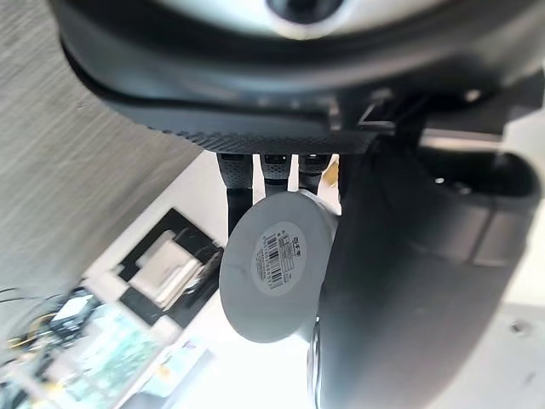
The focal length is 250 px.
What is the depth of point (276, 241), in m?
0.12
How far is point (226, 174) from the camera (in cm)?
13.7
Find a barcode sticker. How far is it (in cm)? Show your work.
Location: (278, 259)
Edge pixels: (278, 223), (278, 295)
Size in pixels = 295 − 223 = 72 px
True size ≈ 3.1 cm
Depth = focal length × true size / size in pixels = 250 × 3.1 / 72 = 10.8 cm
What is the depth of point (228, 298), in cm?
12.9
